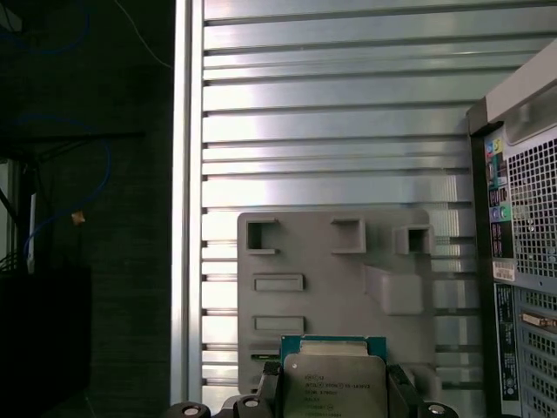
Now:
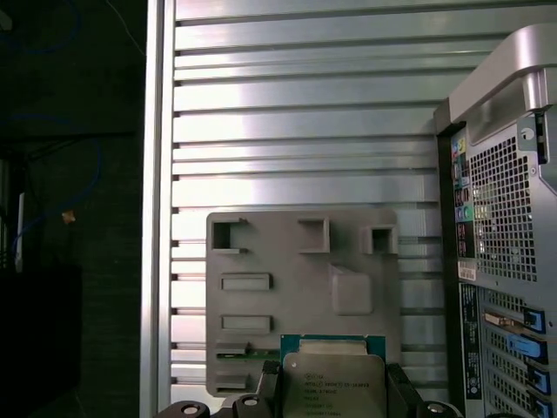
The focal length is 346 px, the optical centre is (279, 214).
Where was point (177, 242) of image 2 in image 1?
[206, 243]
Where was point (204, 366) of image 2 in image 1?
[235, 367]
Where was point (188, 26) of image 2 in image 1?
[216, 26]
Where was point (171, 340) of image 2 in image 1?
[202, 341]
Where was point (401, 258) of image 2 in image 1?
[433, 258]
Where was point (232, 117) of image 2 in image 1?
[263, 117]
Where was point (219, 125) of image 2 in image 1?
[249, 126]
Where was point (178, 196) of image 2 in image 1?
[208, 196]
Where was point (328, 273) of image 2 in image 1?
[362, 273]
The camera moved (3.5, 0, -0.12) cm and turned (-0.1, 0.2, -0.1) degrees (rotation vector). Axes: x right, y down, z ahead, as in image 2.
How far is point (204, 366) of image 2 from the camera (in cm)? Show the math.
In image 1: (235, 367)
Lens distortion: small
Corrected for the turn = (235, 367) rotated by (0.1, -0.2, 0.1) degrees = (234, 366)
Shift in x = 234 - 204 = 30 px
Pixels from centre = 234 - 279 = -45 px
Depth = (focal length * move right - pixels from centre * move ahead) / shift = (346 * 3.5 - (-45) * (-0.12)) / 30 = (1211 - 5.4) / 30 = 1205.6 / 30 = 40.2 cm
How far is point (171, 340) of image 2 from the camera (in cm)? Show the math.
In image 1: (202, 341)
Lens distortion: small
Corrected for the turn = (202, 341) rotated by (0.1, -0.2, 0.1) degrees = (201, 340)
Shift in x = 201 - 171 = 30 px
Pixels from centre = 201 - 279 = -78 px
Depth = (focal length * move right - pixels from centre * move ahead) / shift = (346 * 3.5 - (-78) * (-0.12)) / 30 = (1211 - 9.36) / 30 = 1201.64 / 30 = 40.1 cm
